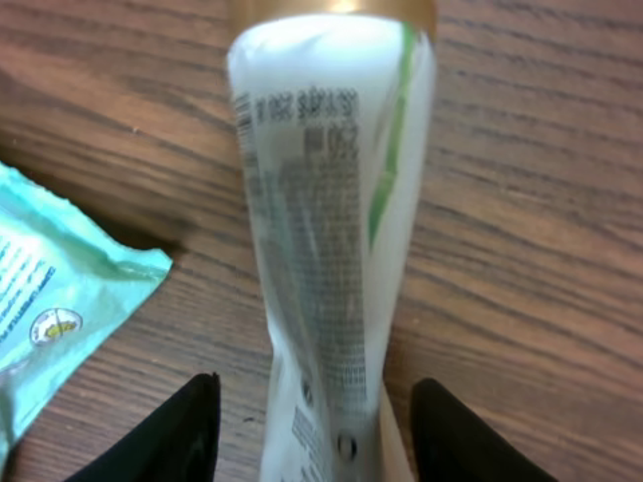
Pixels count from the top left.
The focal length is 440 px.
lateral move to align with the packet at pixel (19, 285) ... Left by 8 cm.
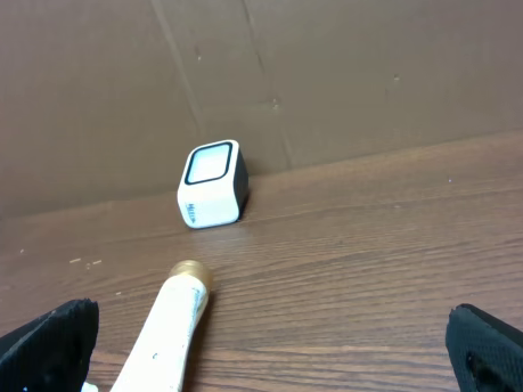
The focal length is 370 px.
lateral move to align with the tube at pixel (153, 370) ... Left by 9 cm.
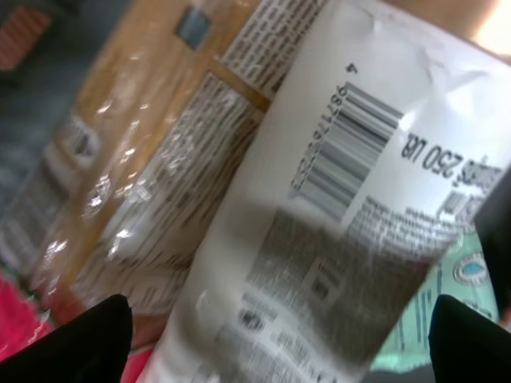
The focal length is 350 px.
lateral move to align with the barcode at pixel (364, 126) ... Right by 2 cm.
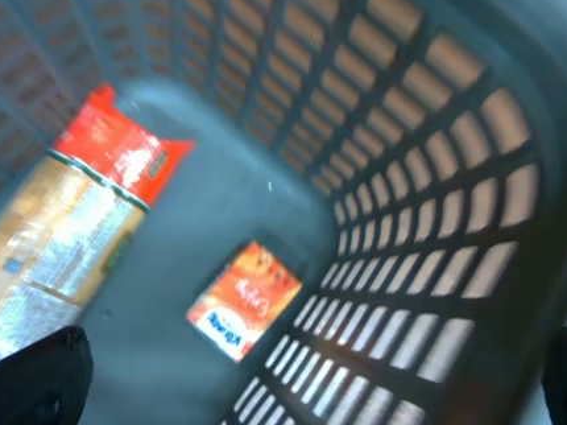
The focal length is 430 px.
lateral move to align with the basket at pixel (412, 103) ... Right by 5 cm.
